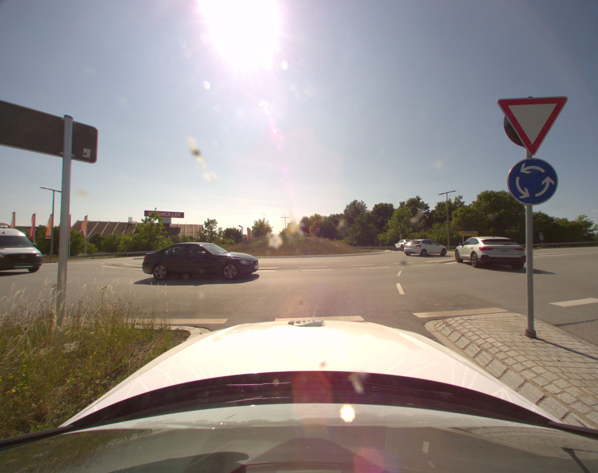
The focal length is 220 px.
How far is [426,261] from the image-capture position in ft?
46.9

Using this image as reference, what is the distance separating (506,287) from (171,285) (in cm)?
1031

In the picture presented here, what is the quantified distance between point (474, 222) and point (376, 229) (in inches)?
756

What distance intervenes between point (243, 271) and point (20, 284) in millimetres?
8416

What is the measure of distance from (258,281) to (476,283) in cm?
722

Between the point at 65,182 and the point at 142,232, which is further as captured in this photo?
the point at 142,232

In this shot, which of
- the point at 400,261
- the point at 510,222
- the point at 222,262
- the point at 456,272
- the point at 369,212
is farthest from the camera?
the point at 369,212

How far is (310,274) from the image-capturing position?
935 centimetres

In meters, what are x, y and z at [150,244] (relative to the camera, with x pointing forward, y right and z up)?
(45.86, -31.26, -1.94)

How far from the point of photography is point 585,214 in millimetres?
45947

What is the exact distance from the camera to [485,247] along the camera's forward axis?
1047cm

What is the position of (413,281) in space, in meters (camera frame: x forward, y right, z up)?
(7.52, 3.69, -1.54)

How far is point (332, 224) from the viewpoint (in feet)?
235

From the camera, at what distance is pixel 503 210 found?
161 ft

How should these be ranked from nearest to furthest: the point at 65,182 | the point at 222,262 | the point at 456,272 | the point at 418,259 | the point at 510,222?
the point at 65,182, the point at 222,262, the point at 456,272, the point at 418,259, the point at 510,222

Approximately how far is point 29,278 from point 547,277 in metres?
21.2

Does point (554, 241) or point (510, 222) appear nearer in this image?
point (554, 241)

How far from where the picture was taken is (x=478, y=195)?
55613 mm

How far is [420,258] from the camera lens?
16639 mm

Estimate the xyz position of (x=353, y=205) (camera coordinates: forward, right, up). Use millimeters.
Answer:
(73824, 16580, 9653)

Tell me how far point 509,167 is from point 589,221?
68121 millimetres

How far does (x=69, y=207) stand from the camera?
288 centimetres
